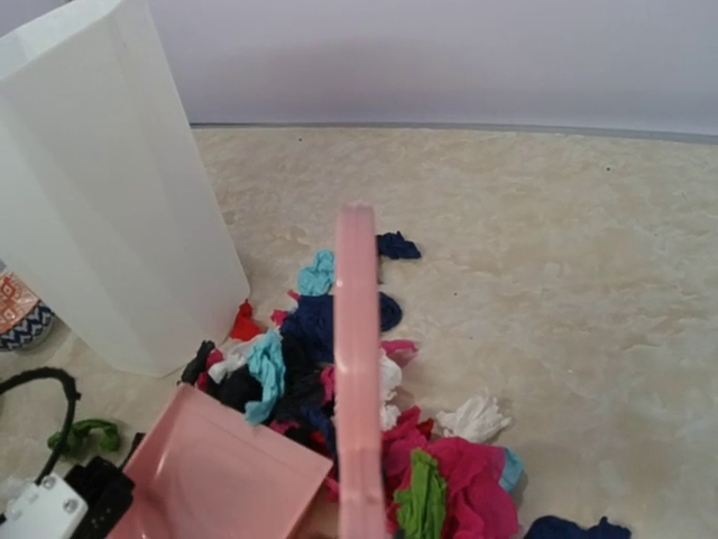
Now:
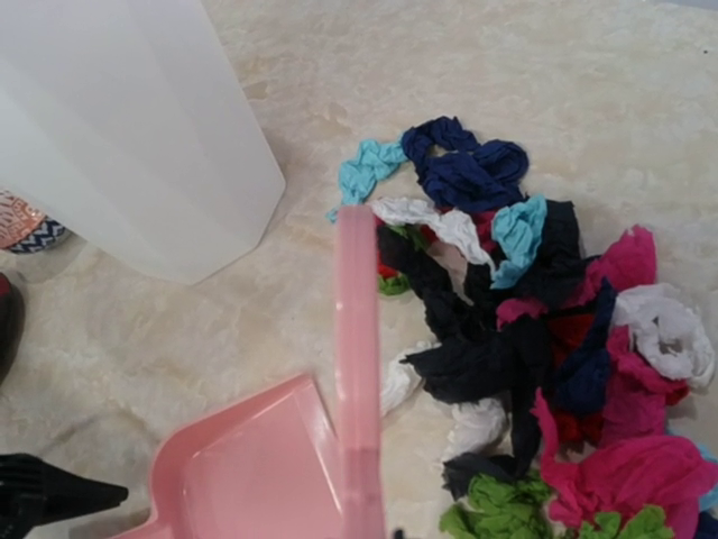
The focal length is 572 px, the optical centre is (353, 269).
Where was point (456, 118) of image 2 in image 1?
[399, 233]
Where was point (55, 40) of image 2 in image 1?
[77, 130]
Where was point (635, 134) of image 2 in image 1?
[551, 235]
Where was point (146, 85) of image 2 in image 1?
[143, 180]
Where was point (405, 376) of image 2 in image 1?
hidden
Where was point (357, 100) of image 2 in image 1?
[314, 223]
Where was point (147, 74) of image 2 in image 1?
[144, 171]
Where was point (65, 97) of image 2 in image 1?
[78, 179]
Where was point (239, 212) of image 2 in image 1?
[209, 308]
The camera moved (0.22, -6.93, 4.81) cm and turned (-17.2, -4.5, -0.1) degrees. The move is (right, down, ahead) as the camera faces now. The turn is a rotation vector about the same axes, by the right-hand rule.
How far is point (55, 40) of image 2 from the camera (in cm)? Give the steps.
In image 1: (77, 130)
Lens distortion: too large to triangulate
Depth ≈ 25.7 cm
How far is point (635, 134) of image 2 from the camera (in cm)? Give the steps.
In image 1: (551, 235)
Lens distortion: too large to triangulate
Depth ≈ 39.1 cm
